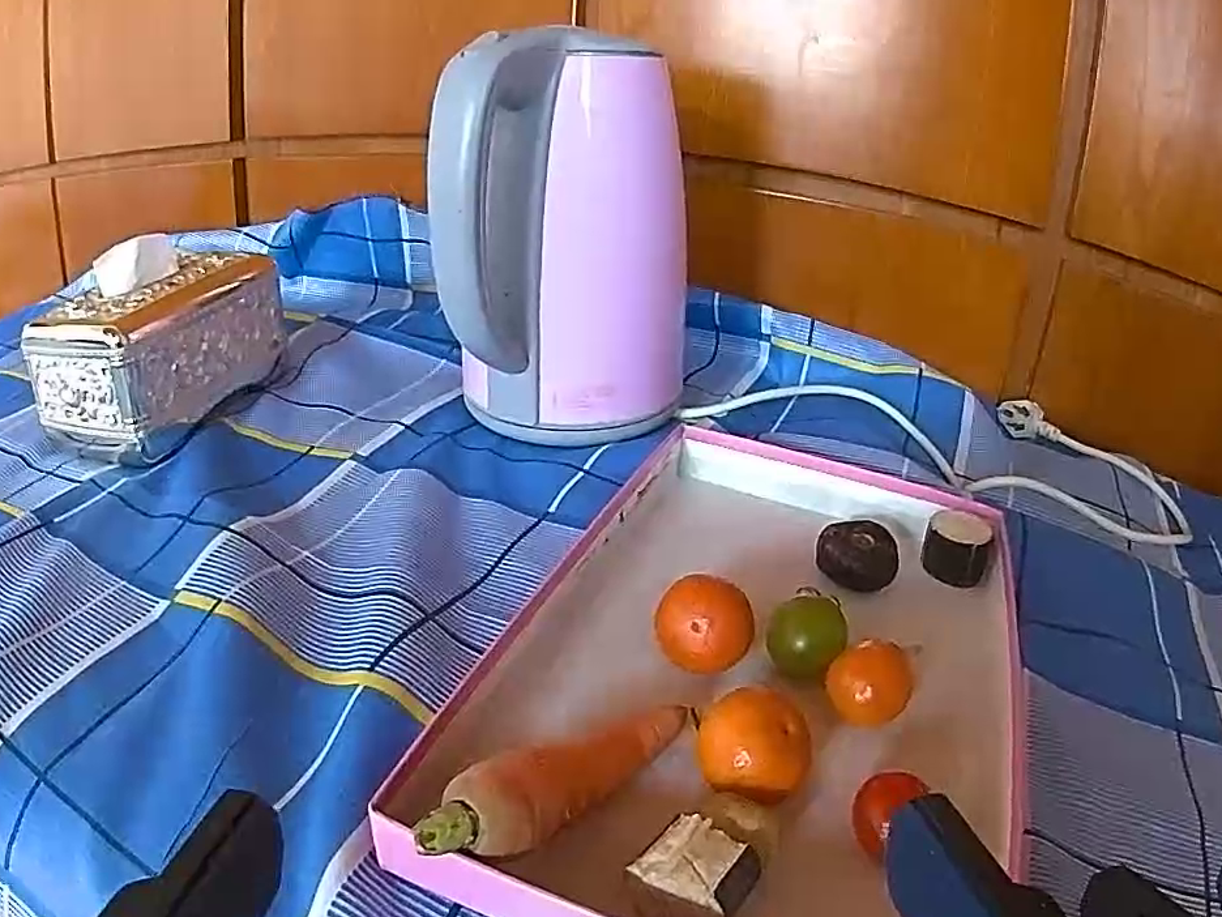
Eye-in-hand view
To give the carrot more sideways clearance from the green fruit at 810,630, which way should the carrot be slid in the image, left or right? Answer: left
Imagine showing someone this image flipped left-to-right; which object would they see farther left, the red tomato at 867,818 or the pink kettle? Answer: the red tomato
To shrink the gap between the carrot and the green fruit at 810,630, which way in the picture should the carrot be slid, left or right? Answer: right
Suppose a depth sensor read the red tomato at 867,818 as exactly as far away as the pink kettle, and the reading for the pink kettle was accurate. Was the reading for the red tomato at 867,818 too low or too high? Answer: too high
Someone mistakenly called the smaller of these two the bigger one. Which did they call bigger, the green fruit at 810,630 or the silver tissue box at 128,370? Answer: the green fruit
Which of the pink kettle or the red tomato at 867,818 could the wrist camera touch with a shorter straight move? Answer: the red tomato
